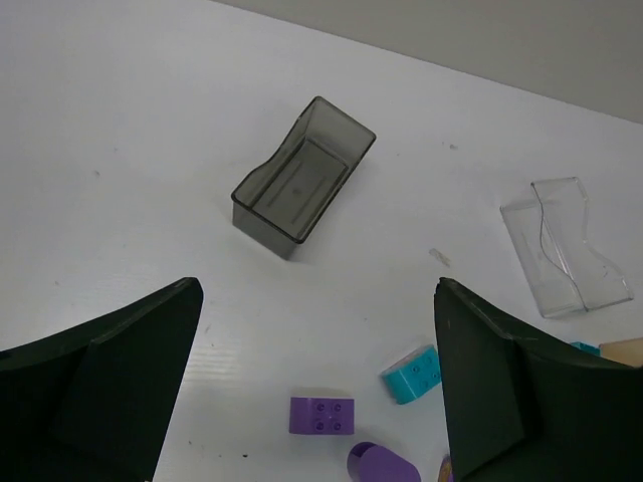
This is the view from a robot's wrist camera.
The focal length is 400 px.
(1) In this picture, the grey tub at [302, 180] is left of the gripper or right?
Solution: Left
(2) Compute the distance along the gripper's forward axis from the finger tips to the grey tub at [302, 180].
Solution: 26.7 cm
